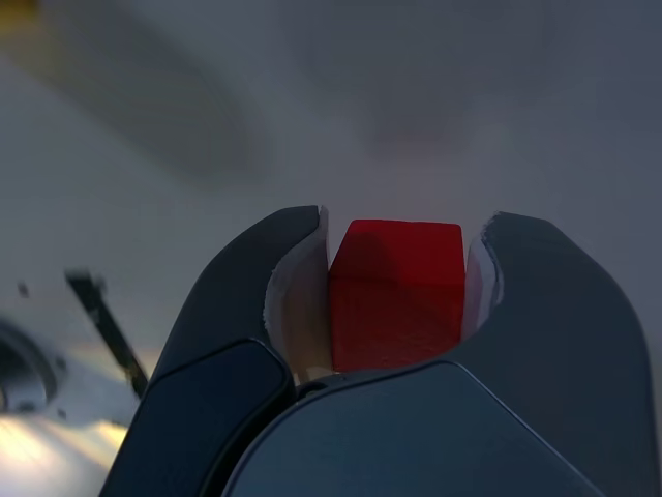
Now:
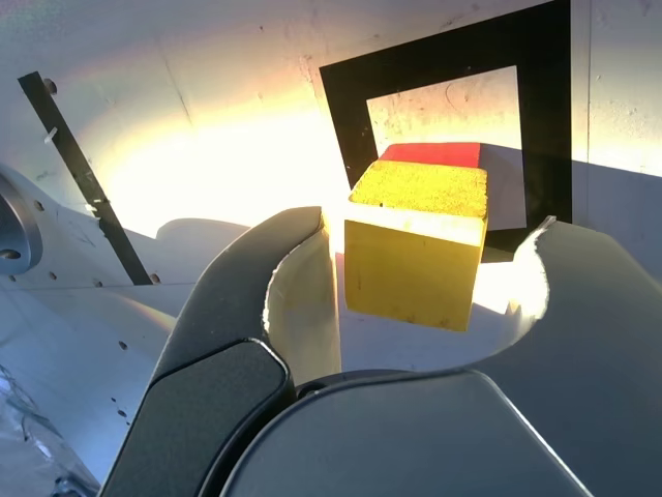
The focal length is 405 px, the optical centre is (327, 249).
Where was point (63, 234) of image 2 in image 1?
[84, 387]
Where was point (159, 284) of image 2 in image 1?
hidden
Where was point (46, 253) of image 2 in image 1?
[58, 397]
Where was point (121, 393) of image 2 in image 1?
out of view
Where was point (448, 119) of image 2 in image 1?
hidden
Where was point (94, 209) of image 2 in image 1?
[127, 376]
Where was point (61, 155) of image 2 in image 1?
[98, 334]
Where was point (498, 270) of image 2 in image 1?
hidden
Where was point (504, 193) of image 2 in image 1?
hidden
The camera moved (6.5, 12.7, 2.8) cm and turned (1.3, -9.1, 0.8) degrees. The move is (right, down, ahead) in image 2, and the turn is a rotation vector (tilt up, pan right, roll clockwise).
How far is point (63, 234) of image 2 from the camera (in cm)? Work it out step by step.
Match in image 1: (84, 387)
Lens distortion: small
Without the rotation = (84, 387) rotated by (-1.3, 9.1, -0.8) degrees = (165, 389)
Shift in y = 389 - 234 = 155 px
Pixels from centre = 389 - 249 = 140 px
Depth = (focal length * move down - pixels from centre * move ahead) / shift = (405 * 12.7 - 140 * 2.8) / 155 = (5143.5 - 392) / 155 = 4751.5 / 155 = 30.7 cm
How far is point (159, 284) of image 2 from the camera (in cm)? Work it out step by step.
Match in image 1: hidden, so can't triangulate
Depth: about 29.1 cm
